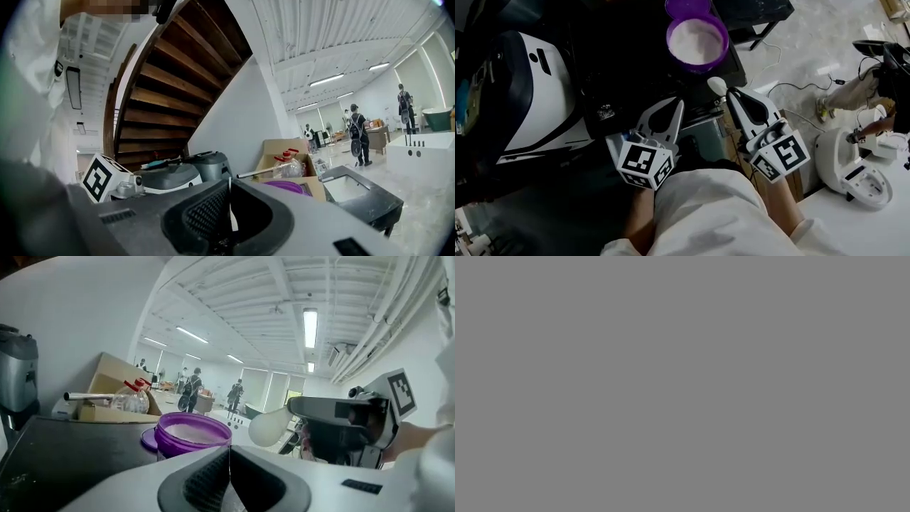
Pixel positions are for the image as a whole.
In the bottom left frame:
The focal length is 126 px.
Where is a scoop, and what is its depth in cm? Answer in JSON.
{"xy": [270, 424], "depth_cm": 16.7}
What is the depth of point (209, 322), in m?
3.130
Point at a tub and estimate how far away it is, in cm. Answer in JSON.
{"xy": [192, 432], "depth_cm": 31.9}
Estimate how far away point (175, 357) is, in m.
4.808
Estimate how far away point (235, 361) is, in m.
4.602
